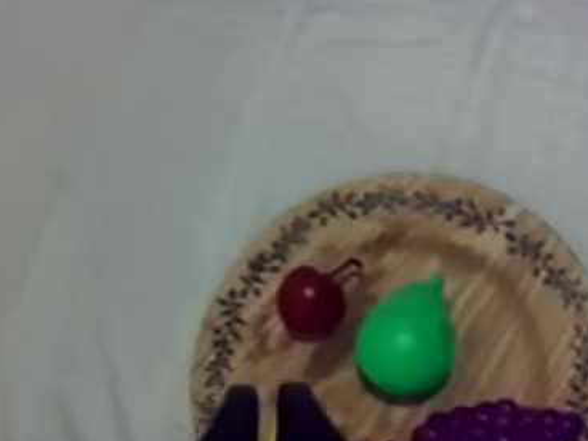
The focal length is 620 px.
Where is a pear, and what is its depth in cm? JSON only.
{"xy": [404, 340], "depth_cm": 39.6}
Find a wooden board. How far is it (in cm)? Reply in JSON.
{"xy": [423, 225], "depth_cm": 46.3}
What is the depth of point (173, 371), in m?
0.53
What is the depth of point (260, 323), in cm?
50.1
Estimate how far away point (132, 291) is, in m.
0.57
